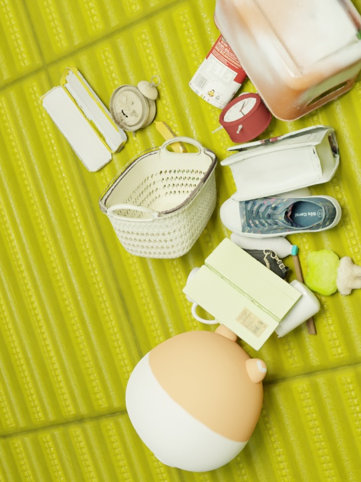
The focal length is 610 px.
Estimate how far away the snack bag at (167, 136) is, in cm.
127.0
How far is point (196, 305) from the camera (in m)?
1.22
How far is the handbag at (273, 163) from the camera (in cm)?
113.7
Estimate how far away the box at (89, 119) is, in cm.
132.8
